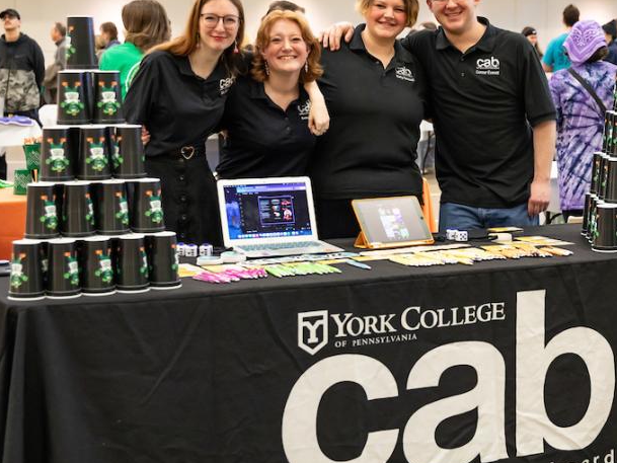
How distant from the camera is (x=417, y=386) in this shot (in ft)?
9.07

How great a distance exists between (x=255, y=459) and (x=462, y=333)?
25.5 inches

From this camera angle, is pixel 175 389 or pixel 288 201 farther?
pixel 288 201

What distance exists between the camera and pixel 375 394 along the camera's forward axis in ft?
8.91

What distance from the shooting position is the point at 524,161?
3.67 meters

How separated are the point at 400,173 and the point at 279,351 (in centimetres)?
106

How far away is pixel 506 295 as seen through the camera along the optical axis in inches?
111

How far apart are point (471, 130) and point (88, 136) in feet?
5.01

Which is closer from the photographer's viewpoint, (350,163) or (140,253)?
(140,253)

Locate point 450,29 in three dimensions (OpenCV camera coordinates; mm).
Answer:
(485, -689, 3520)

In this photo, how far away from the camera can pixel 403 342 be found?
2.73m

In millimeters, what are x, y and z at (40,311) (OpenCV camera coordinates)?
(-608, 181, 2388)

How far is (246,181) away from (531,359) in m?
0.97

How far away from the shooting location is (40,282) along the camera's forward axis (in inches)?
97.3

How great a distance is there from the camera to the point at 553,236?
331 cm

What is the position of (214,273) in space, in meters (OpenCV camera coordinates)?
(-0.25, 0.11, 2.76)

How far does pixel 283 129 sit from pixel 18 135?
4.10 m

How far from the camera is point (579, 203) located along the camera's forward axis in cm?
508

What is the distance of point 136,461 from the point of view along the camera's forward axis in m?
2.49

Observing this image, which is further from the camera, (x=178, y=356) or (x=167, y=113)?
(x=167, y=113)

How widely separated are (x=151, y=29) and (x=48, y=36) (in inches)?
466
